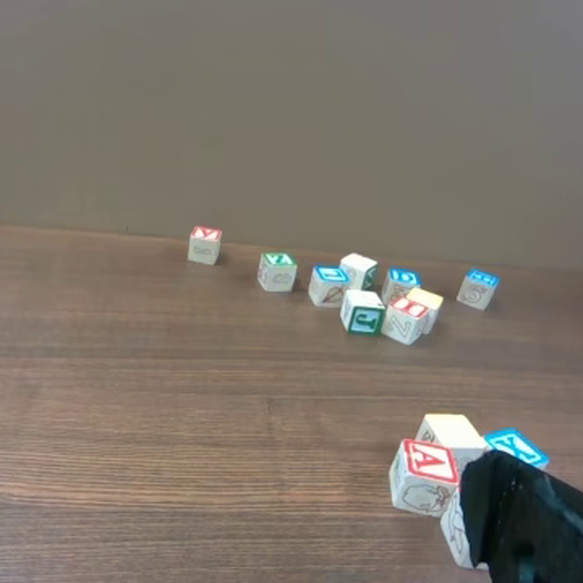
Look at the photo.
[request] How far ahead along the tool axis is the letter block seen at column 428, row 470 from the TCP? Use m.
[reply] The letter block seen at column 428, row 470 is 0.154 metres ahead.
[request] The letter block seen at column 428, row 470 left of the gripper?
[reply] no
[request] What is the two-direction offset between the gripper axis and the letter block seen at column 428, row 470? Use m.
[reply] Move the gripper 0.117 metres to the right and 0.151 metres down.
